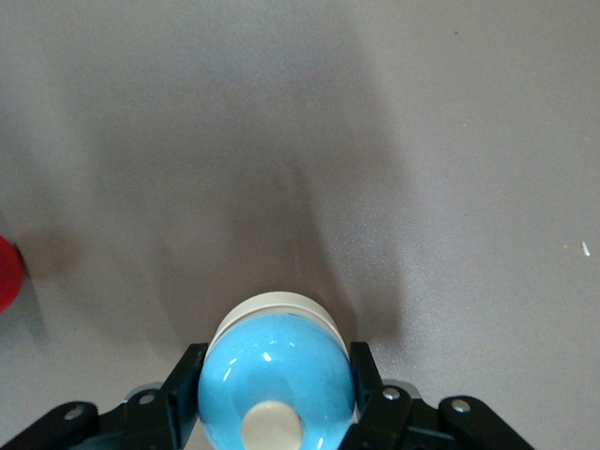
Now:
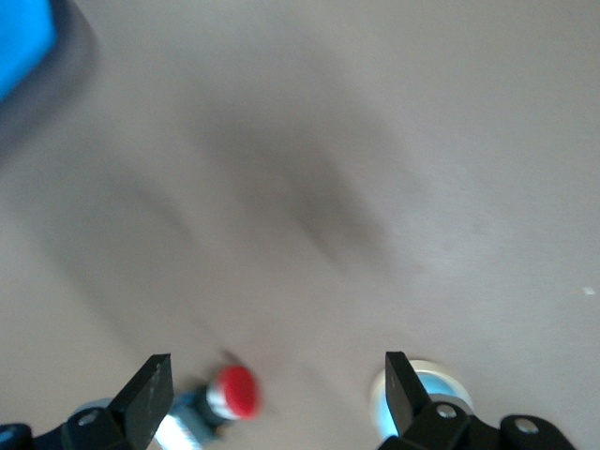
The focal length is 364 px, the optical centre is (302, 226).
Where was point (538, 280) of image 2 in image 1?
[518, 210]
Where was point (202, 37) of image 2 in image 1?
out of view
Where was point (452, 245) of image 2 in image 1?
[408, 113]
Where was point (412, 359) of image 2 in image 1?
[289, 290]
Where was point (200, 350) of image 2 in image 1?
out of view
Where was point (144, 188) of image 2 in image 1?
out of view
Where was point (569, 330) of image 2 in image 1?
[538, 302]
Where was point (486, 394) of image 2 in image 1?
[388, 377]
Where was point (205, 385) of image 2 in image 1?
out of view
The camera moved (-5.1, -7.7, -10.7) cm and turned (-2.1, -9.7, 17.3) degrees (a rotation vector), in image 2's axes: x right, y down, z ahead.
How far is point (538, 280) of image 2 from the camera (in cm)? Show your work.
In image 1: (518, 210)
Lens distortion: small
Corrected for the turn = (518, 210) rotated by (2.1, 9.7, -17.3) degrees = (593, 112)
Shift in y = 112 - 280 = -168 px
Pixels from centre = 112 - 226 = -114 px
Depth = (focal length × move down - pixels from centre × move ahead) / shift = (364 × (-7.7) - (-114) × (-10.7)) / (-168) = (-2802.8 - 1219.8) / (-168) = -4022.6 / (-168) = 23.9 cm
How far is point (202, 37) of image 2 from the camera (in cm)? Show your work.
In image 1: out of view, so can't triangulate
Estimated depth ≈ 24.5 cm
